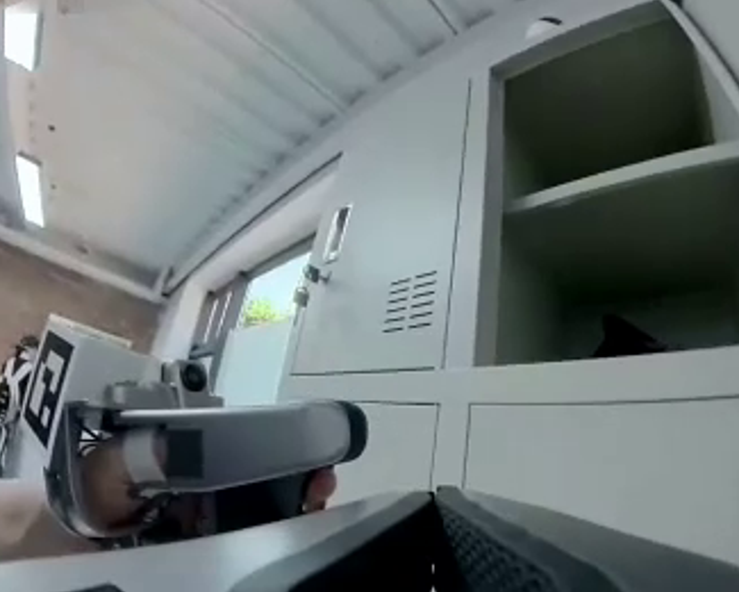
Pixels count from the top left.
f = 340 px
Is point <239, 247> further back in the scene than point <244, 80>?

yes

In this picture, how far from the camera is point <671, 224>?

The depth is 0.299m.

Give me the range from the camera to point <621, 429>.

It's about 0.164m away.

please estimate depth for point <410, 133>

The depth is 0.494m.

Can you tell how far point <553, 499> is from the camera?

0.180m from the camera.

Where along the depth axis is point <287, 67>, counting from the camera?

I'd estimate 1.581m.

Find the real distance, not the image one, between point <410, 133> and point <553, 499>.

I get 0.496m.

